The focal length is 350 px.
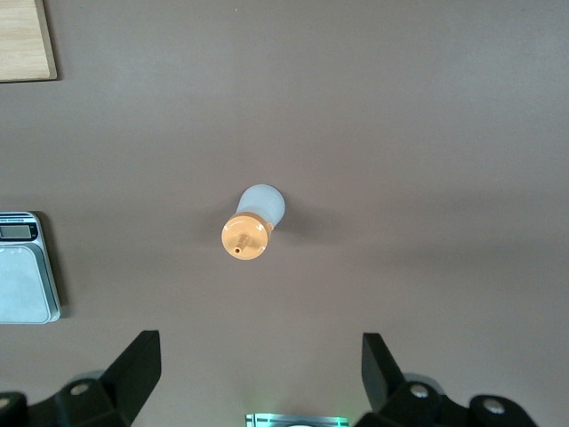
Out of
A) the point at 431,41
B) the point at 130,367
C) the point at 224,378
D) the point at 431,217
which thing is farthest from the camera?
the point at 224,378

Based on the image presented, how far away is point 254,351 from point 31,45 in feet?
1.937

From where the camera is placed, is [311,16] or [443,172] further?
[443,172]

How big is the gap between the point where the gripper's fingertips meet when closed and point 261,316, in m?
0.448

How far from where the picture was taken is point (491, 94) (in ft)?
1.546

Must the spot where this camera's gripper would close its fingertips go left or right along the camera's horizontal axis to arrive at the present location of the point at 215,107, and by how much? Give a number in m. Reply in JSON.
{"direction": "left", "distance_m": 0.094}

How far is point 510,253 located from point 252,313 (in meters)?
0.427

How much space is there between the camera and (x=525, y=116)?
0.475 metres

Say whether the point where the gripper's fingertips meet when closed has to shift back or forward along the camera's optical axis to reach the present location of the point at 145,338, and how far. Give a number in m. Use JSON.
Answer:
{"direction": "back", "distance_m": 0.025}

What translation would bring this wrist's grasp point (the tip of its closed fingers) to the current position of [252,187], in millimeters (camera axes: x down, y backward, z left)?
(-102, -366, 42)

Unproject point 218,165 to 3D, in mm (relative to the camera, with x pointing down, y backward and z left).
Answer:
(-77, -528, 105)

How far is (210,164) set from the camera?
0.529 meters

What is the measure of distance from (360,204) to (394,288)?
0.154 metres

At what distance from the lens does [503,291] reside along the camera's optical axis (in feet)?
1.794

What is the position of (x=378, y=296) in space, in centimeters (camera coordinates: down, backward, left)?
(13.5, -56.7, -15.1)

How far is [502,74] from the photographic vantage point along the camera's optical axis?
0.463m

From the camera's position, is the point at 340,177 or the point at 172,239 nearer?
the point at 340,177

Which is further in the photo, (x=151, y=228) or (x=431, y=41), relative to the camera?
(x=151, y=228)

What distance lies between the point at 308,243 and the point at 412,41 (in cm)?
32.3

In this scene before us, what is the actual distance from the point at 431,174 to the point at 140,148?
1.458ft

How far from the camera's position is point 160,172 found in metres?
0.539

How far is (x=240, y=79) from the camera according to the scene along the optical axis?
0.492 metres

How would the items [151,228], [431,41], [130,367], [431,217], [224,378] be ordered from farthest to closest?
[224,378] → [151,228] → [431,217] → [431,41] → [130,367]

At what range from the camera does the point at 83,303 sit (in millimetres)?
616

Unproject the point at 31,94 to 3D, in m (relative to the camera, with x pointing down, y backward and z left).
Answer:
(-0.185, -0.523, 0.391)

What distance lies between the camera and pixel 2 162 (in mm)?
556

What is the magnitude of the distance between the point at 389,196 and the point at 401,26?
23.3 cm
